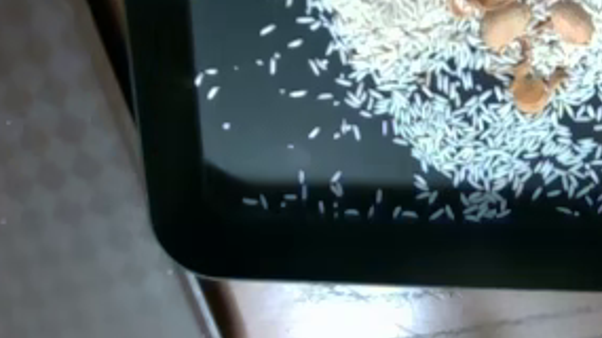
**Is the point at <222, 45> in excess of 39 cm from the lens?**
no

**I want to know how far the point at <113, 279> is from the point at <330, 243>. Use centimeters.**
10.6 cm

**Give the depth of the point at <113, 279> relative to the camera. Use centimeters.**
32.1 cm

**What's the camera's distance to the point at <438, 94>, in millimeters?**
267 mm

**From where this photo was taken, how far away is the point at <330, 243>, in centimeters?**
28.7 cm

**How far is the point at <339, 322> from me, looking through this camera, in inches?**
12.3 in

